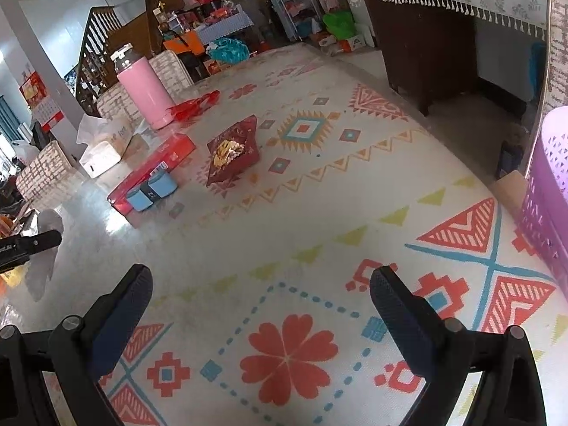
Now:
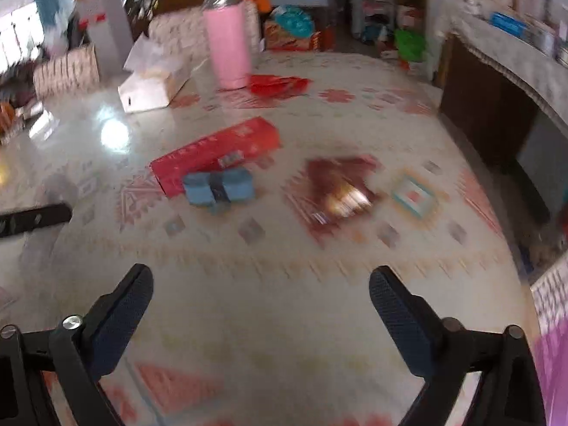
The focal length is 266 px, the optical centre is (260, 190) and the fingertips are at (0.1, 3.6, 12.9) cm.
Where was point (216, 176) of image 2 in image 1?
[145, 183]
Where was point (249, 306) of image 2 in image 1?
[177, 259]
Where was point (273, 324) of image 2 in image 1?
[193, 264]
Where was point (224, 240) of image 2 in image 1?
[160, 224]
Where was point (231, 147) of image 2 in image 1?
[157, 162]
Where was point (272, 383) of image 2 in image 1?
[198, 310]
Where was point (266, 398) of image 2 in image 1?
[194, 323]
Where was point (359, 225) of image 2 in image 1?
[253, 169]
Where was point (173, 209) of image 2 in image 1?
[128, 222]
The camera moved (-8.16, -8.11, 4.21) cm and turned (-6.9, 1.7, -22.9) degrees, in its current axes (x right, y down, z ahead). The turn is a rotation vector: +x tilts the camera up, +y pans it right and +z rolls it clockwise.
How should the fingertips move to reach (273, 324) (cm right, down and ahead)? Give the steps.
In image 1: (193, 264)
Lens distortion: too large to triangulate
Estimated depth ≈ 16.1 cm
Right of the camera ≈ 0.8 cm
Down from the camera ≈ 9.0 cm
Offset = (right, down, depth) − fingertips = (0.8, 9.0, 16.1) − (0.1, 3.6, 12.9) = (0.7, 5.4, 3.2) cm
Between the fingers? no
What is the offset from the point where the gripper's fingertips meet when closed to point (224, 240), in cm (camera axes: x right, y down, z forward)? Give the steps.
In image 1: (160, 224)
Lens distortion: small
With the camera's turn undone = (160, 224) rotated by (6.9, -1.7, 22.9) degrees = (152, 149)
Parallax in y = 149 − 240 = -91 px
Pixels from centre = 149 − 190 = -41 px
Depth = (focal length × move down − pixels from centre × move ahead) ÷ parallax = (266 × (-8.11) − (-41) × 4.21) ÷ (-91) = (-2157.26 − (-172.61)) ÷ (-91) = -1984.65 ÷ (-91) = 21.8 cm
Right of the camera ≈ -3.1 cm
Down from the camera ≈ 4.2 cm
Offset = (right, down, depth) − fingertips = (-3.1, 4.2, 21.8) − (0.1, 3.6, 12.9) = (-3.2, 0.6, 8.9) cm
Between the fingers? no
